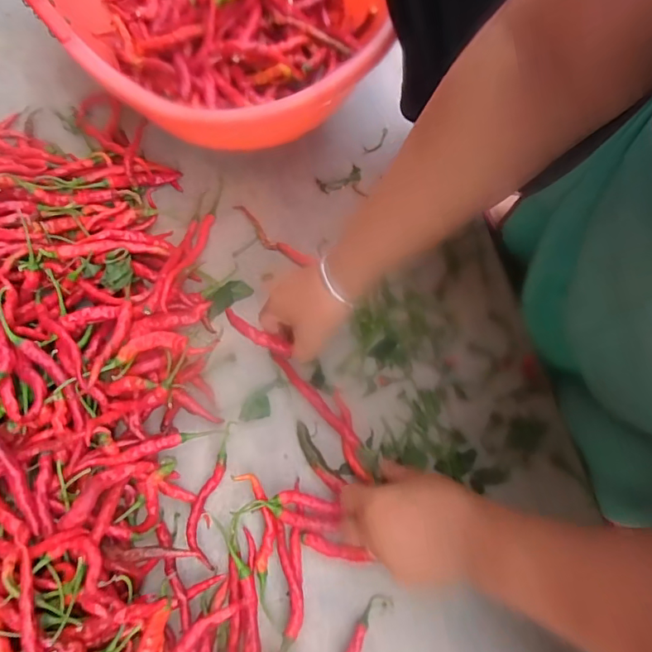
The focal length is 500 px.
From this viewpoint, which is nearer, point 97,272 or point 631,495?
point 631,495

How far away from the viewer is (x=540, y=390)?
49.0 cm

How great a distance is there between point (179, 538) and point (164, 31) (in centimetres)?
52.8

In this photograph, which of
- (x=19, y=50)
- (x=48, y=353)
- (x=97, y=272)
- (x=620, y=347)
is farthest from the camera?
(x=19, y=50)

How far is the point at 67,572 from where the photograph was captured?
423 millimetres

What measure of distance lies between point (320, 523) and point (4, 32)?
2.627 feet

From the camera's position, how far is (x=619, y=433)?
15.42 inches

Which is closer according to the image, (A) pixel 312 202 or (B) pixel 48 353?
(B) pixel 48 353

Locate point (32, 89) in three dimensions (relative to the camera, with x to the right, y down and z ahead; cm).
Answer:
(-39.5, -31.8, 67.6)

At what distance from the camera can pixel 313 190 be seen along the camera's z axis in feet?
1.92

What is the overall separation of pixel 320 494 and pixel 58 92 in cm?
61.5

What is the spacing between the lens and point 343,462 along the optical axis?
48.8 cm

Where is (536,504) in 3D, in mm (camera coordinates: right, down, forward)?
(189, 160, 451)

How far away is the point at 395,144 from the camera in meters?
0.60

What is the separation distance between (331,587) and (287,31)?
570 millimetres

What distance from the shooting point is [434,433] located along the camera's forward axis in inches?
19.00

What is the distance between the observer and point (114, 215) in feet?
1.85

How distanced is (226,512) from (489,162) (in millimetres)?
381

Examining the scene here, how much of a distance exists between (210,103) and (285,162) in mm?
104

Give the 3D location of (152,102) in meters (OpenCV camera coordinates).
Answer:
(-0.159, -0.205, 0.461)

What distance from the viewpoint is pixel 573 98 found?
0.27 m

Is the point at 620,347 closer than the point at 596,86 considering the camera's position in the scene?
No

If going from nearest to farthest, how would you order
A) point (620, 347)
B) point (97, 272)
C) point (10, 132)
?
point (620, 347) → point (97, 272) → point (10, 132)
